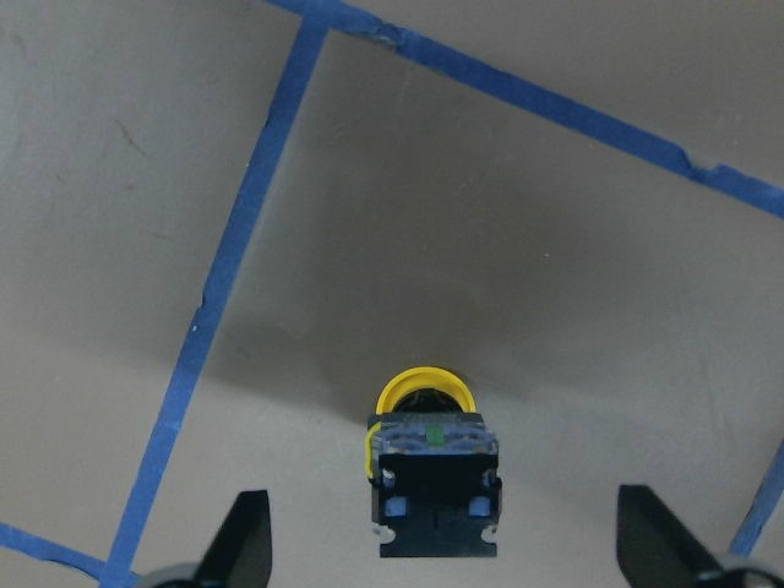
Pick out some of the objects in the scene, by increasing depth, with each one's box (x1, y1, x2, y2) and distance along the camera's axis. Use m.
blue tape: [99, 1, 332, 588]; 0.210 m
blue tape: [268, 0, 784, 218]; 0.211 m
blue tape: [0, 523, 138, 587]; 0.234 m

